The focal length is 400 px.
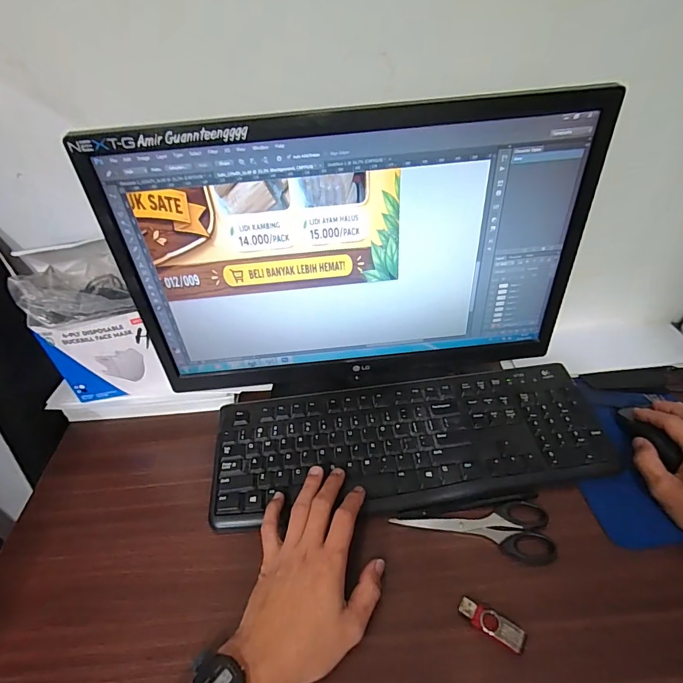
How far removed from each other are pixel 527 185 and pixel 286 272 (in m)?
0.234

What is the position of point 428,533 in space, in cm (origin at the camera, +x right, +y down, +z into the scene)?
(8.6, 19.1, 40.0)

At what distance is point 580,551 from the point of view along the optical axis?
0.383 metres

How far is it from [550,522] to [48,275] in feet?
2.007

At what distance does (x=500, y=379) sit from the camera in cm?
51.7

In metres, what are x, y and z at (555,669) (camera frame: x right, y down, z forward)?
(0.169, 0.259, 0.317)

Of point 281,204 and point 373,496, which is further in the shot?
point 373,496

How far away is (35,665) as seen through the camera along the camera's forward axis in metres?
0.337

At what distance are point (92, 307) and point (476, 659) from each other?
473mm

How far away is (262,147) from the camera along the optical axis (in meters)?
0.324

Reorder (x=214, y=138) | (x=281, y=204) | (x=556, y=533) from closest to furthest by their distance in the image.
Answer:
(x=214, y=138) → (x=281, y=204) → (x=556, y=533)

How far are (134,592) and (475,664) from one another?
310mm

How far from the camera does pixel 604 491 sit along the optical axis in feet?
1.399

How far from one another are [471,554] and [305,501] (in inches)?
6.50

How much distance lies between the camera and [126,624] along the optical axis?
36.2 cm

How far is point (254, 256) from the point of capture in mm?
381

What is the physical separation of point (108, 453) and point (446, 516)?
16.56 inches

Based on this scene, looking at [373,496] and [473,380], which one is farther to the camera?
[473,380]

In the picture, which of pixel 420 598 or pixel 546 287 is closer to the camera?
pixel 420 598

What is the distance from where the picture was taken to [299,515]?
0.378m

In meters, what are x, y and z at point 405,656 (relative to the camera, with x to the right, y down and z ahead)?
(0.053, 0.260, 0.331)

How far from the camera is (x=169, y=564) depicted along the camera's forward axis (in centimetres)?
40.2

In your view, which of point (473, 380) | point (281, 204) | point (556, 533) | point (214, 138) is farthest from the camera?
point (473, 380)
